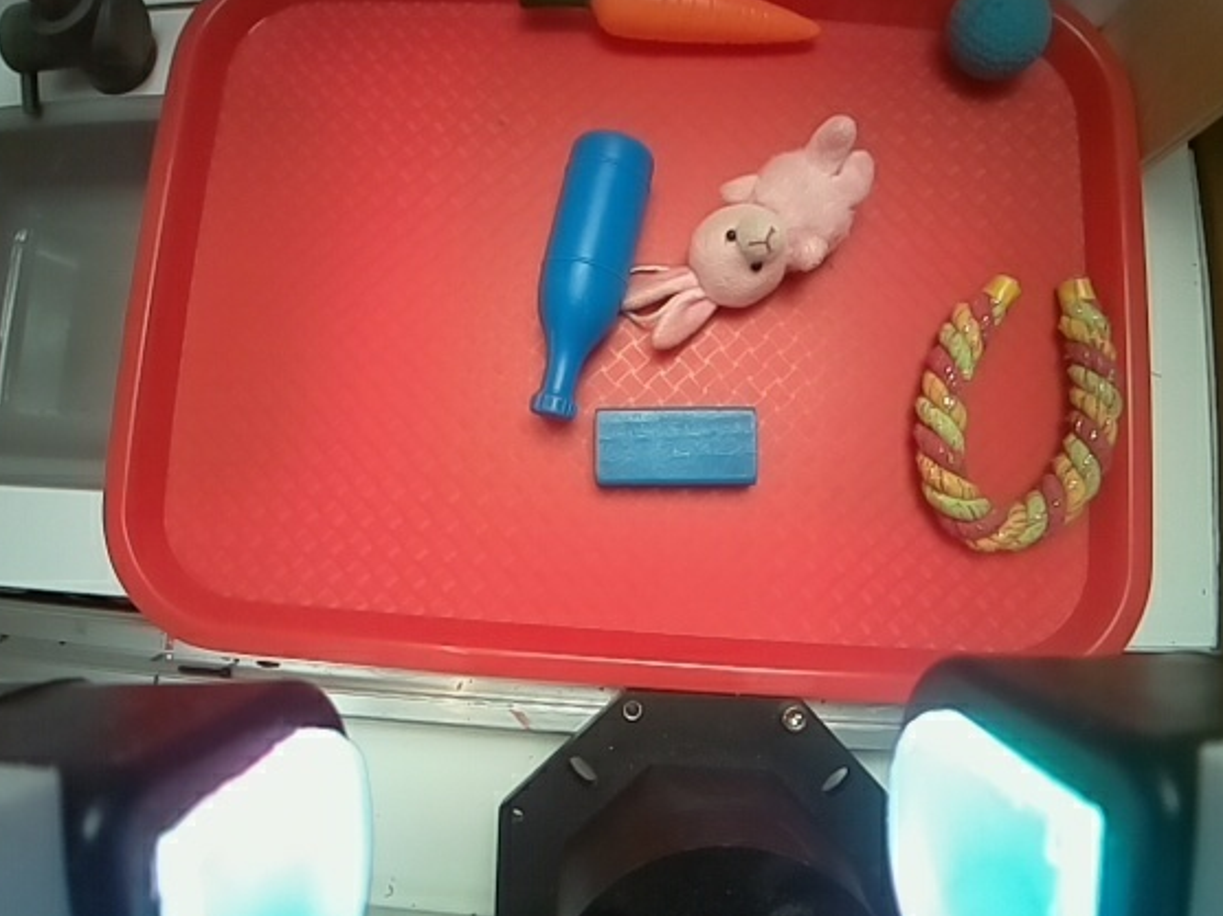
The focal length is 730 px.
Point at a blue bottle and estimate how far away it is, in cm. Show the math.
Pixel: (585, 258)
Endpoints: (551, 415), (620, 133)
Span in pixels = sqrt((620 - 551)^2 + (415 - 133)^2) = 290 px
Physical span ≈ 10.8 cm
Distance from the camera = focal length * physical span / span in pixels = 730 * 10.8 / 290 = 27.2 cm
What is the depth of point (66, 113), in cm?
31.4
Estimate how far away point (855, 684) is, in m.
0.264
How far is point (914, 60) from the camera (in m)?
0.300
